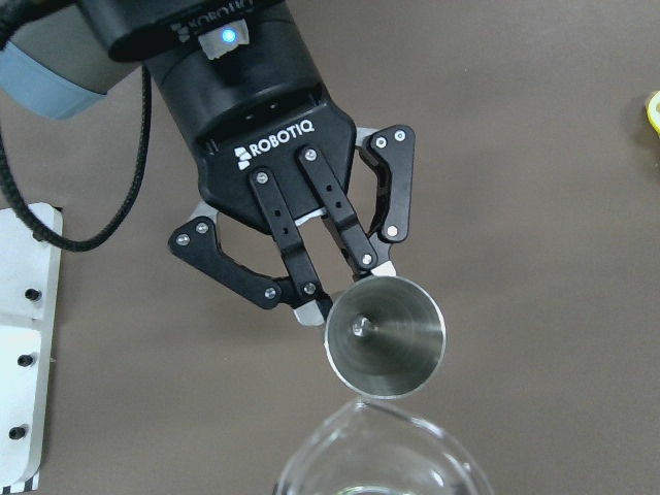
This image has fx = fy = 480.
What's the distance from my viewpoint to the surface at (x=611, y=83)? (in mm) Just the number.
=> 439
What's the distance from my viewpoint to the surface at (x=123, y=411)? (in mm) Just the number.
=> 396
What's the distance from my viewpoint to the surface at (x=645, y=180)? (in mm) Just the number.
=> 402
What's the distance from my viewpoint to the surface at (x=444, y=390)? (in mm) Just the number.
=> 367
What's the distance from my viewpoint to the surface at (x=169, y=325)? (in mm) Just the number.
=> 418
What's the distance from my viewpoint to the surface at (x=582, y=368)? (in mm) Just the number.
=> 358
